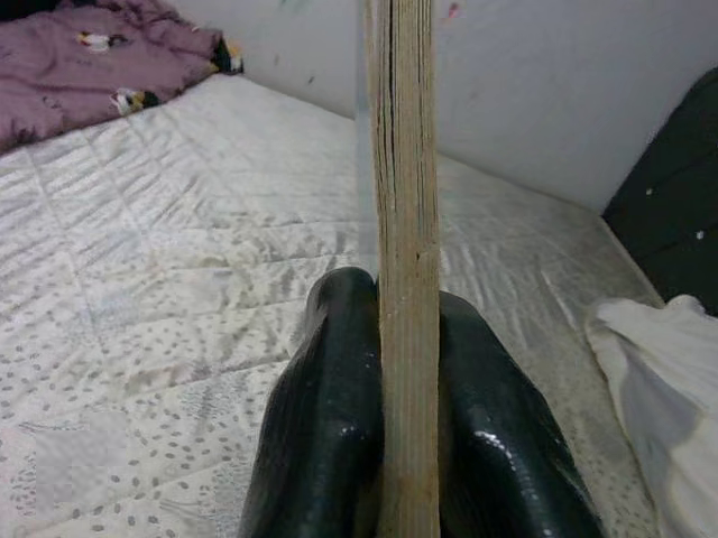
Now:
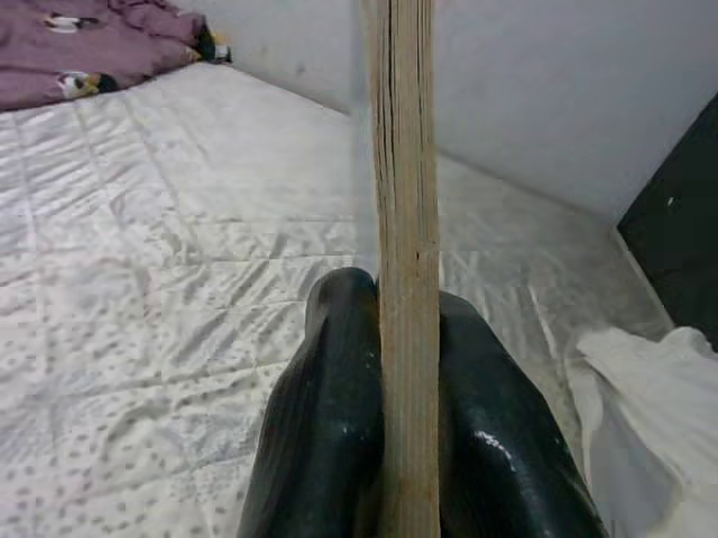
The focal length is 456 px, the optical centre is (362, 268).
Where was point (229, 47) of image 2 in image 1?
[242, 59]
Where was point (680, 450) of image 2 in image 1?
[696, 385]
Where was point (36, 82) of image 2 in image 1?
[95, 101]
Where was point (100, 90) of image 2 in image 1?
[144, 105]
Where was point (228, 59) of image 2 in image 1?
[241, 71]
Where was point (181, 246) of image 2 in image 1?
[262, 245]
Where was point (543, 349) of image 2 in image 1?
[564, 321]
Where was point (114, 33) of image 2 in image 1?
[142, 49]
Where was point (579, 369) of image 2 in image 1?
[600, 334]
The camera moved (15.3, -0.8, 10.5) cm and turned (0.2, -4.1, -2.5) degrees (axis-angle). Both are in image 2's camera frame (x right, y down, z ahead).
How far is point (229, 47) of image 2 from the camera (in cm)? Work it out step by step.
Same point in image 1: (242, 59)
Lens distortion: small
With the camera's turn undone = (242, 59) rotated by (-0.2, 4.1, 2.5) degrees = (285, 60)
Parallax in x = 285 - 229 = 56 px
Pixels from centre = 285 - 362 = -77 px
Depth = (focal length * move right - pixels from centre * move ahead) / parallax = (456 * 15.3 - (-77) * 10.5) / 56 = (6976.8 - (-808.5)) / 56 = 7785.3 / 56 = 139.0 cm
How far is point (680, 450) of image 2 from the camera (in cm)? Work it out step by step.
Same point in image 1: (696, 385)
Lens distortion: small
With the camera's turn undone = (696, 385) rotated by (-0.2, 4.1, 2.5) degrees = (743, 410)
Parallax in x = 743 - 680 = 63 px
Pixels from centre = 743 - 362 = 381 px
Depth = (focal length * move right - pixels from centre * move ahead) / parallax = (456 * 15.3 - 381 * 10.5) / 63 = (6976.8 - 4000.5) / 63 = 2976.3 / 63 = 47.2 cm
